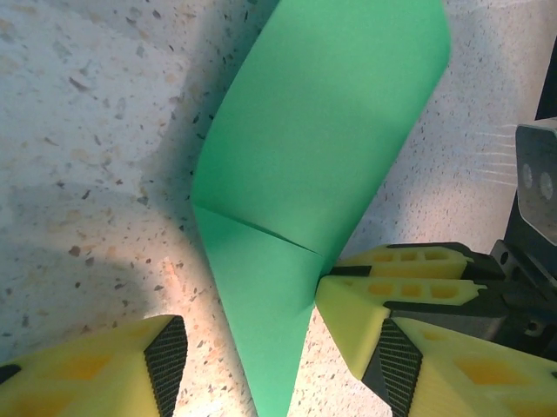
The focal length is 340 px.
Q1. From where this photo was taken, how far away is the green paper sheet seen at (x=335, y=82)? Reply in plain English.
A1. About 4.8 inches from the camera.

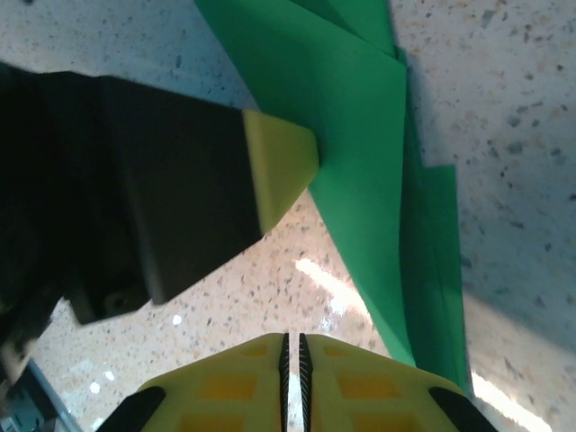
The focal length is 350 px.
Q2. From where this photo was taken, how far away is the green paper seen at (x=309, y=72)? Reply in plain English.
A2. About 4.9 inches from the camera.

